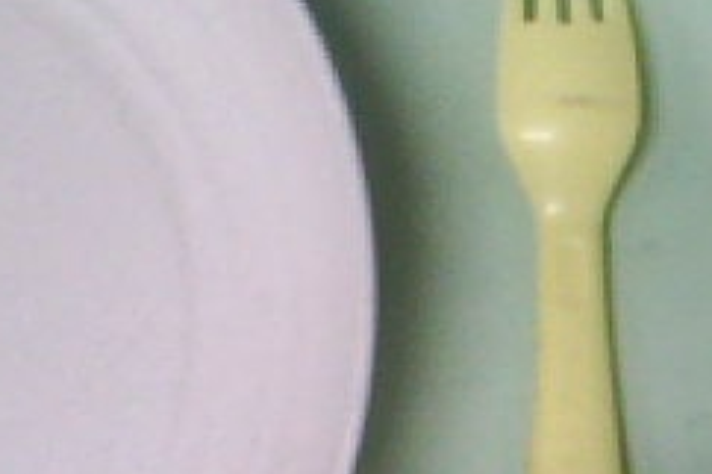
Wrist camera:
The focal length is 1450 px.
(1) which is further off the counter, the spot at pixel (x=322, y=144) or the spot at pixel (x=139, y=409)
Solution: The spot at pixel (x=322, y=144) is higher.
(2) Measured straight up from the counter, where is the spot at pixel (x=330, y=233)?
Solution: Its height is 0.8 inches.
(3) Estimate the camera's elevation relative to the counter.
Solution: The camera is at 10.0 inches.
